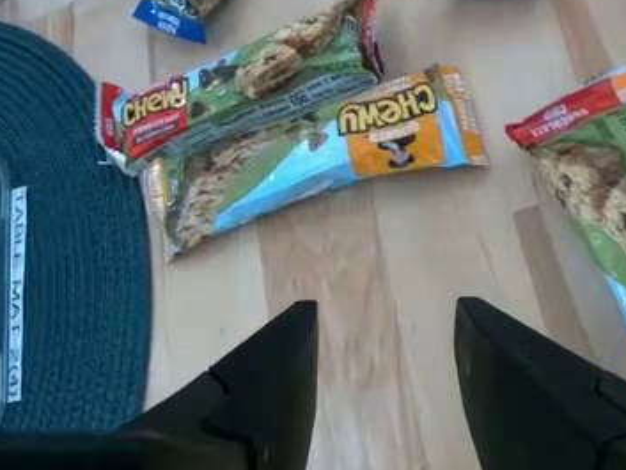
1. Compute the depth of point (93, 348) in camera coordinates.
It's about 23.2 centimeters away.
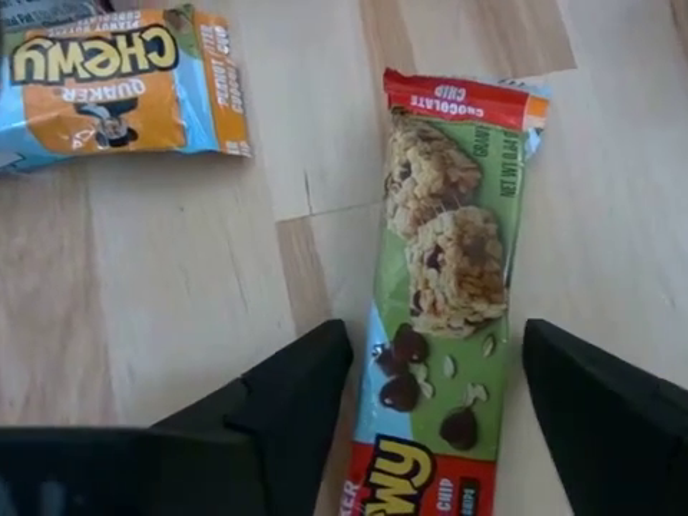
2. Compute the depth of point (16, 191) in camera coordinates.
It's about 11.4 centimeters away.
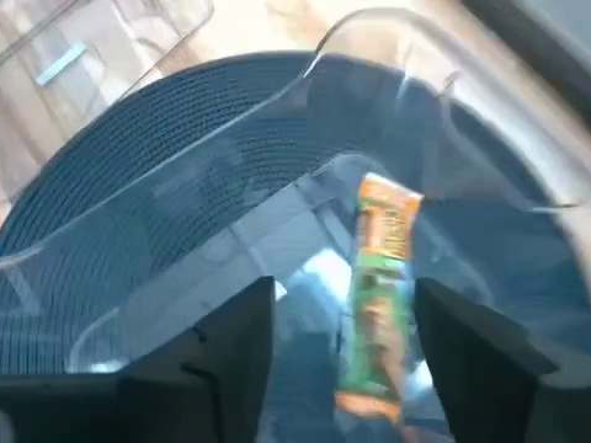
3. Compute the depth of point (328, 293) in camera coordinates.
It's about 24.9 centimeters away.
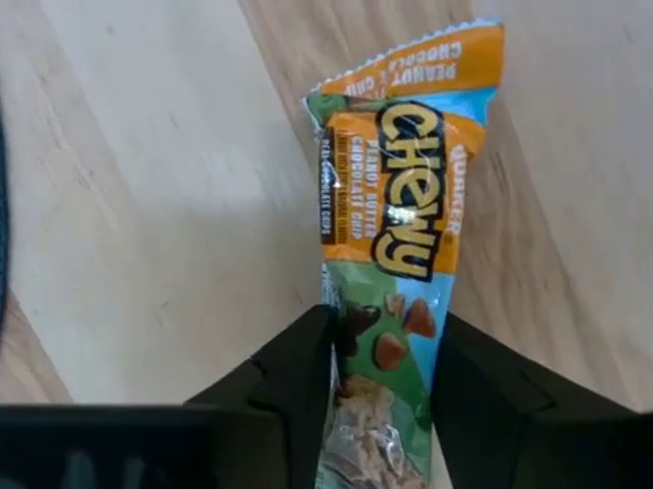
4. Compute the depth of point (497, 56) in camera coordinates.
It's about 7.8 centimeters away.
